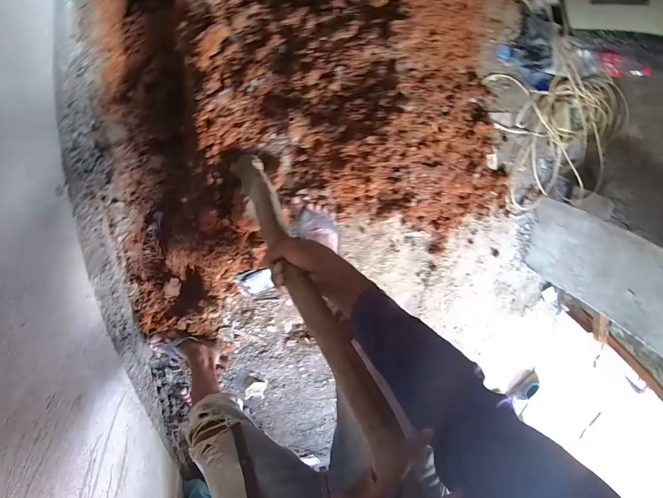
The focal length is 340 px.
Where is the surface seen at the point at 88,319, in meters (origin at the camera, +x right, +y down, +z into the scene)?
(-0.582, 0.162, 0.645)

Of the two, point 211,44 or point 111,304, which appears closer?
point 211,44

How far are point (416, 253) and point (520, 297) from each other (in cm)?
66.8

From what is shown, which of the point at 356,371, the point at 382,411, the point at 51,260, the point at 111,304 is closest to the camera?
the point at 382,411

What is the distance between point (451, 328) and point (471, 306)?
0.124 m

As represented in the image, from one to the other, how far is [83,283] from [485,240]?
1300 millimetres

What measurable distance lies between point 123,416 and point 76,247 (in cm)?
49.8

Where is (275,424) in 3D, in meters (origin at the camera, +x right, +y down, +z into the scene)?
(-0.228, 0.754, 1.307)

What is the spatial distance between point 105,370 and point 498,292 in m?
1.451

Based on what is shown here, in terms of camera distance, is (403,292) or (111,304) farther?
(403,292)

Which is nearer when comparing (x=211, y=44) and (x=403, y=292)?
(x=211, y=44)

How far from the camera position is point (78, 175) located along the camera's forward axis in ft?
2.246

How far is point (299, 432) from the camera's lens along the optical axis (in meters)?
1.358

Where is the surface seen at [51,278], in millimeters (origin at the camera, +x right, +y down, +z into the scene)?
(-560, 48, 504)

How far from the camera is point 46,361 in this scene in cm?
44.6

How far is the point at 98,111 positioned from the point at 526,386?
2.366 meters

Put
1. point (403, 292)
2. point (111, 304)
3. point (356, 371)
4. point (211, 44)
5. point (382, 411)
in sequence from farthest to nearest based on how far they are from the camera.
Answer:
point (403, 292)
point (111, 304)
point (211, 44)
point (356, 371)
point (382, 411)

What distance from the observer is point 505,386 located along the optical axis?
168.2 cm

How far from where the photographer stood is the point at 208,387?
83.7 cm

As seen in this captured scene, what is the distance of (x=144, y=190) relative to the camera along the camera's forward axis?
966 mm

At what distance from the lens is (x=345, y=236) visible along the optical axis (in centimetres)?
100.3

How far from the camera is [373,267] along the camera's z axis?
1.078 metres

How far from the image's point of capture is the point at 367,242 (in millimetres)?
1039
